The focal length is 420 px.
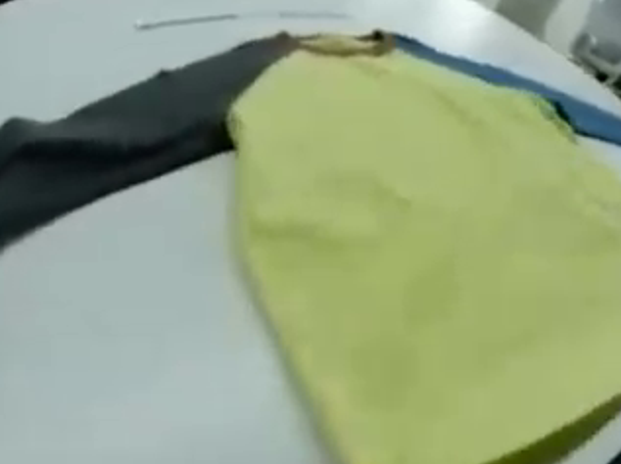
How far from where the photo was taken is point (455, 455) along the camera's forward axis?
5.30 inches

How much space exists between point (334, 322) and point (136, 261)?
101mm

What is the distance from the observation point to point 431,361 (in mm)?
166

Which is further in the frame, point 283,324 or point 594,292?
point 594,292

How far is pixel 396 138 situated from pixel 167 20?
1.211 feet

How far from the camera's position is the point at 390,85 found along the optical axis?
359 mm

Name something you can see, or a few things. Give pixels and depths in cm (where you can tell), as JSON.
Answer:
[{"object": "blue sleeve", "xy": [576, 110], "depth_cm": 43.3}, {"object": "long-sleeved garment", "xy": [439, 247], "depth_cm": 21.7}, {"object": "dark grey sleeve", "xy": [67, 159], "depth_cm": 23.0}, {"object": "white table", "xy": [8, 443]}]

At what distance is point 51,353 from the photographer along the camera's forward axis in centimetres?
15.3

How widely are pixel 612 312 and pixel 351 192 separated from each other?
174 millimetres

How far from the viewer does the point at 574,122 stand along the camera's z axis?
0.396 meters

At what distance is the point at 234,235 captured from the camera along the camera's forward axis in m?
0.208

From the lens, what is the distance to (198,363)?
15.7 centimetres

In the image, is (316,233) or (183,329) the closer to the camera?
(183,329)

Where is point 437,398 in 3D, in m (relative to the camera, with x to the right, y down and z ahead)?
(0.051, 0.067, 0.153)

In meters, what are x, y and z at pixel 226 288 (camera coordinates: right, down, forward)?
(-0.038, 0.024, 0.185)

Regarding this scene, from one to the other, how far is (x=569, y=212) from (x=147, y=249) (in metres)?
0.276

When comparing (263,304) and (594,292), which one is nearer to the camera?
(263,304)

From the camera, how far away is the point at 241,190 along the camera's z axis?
0.230m
